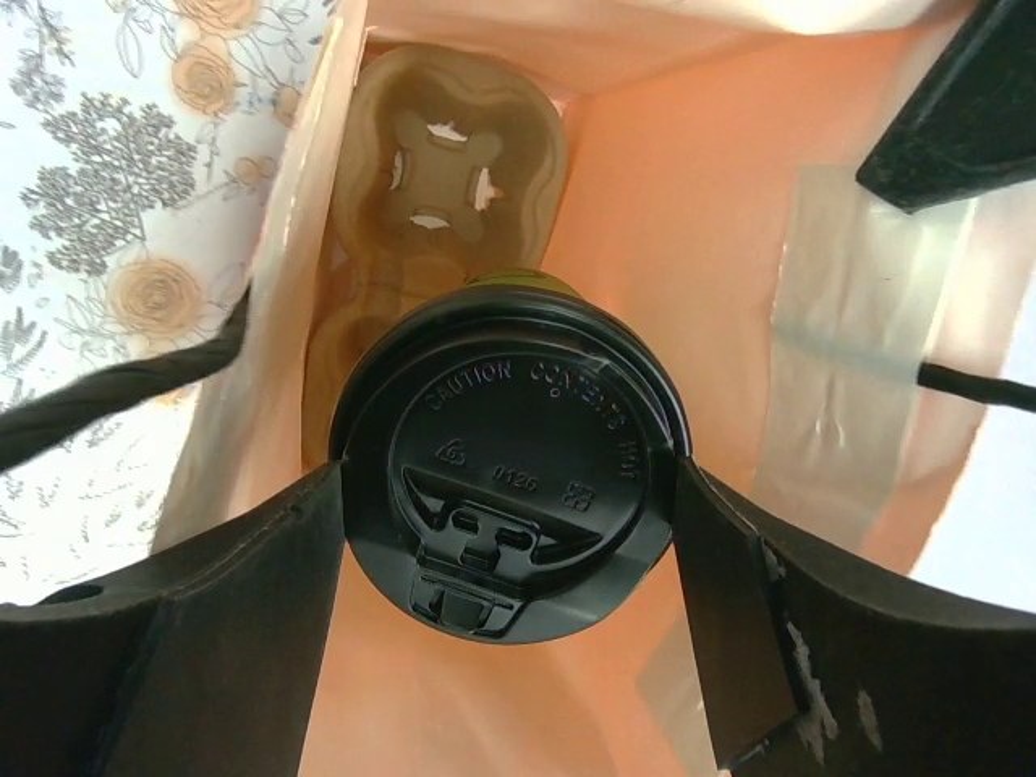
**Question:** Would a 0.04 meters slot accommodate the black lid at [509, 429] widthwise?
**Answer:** No

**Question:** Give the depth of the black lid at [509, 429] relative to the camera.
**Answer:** About 0.139 meters

